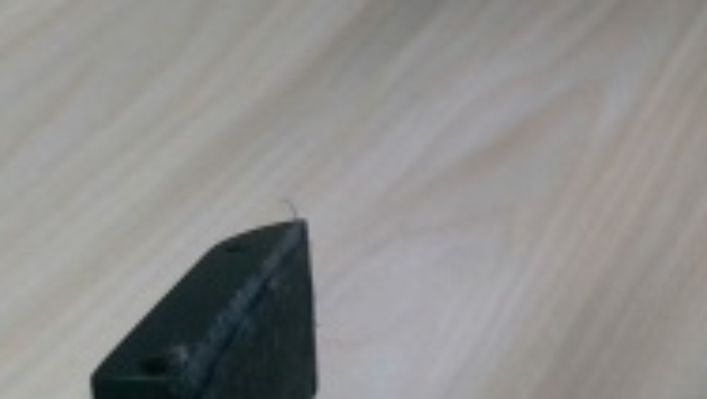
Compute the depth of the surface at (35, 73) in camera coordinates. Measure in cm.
28 centimetres.
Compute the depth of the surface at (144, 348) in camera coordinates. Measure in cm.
7 centimetres.
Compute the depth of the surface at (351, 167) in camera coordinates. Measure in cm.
24 centimetres.
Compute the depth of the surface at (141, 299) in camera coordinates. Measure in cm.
23 centimetres.
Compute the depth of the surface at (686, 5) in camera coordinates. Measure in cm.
27 centimetres.
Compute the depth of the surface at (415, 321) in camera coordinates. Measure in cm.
21 centimetres.
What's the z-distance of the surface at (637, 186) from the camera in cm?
The camera is 23 centimetres from the surface at (637, 186).
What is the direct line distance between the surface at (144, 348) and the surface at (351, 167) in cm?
Straight line: 17 centimetres.
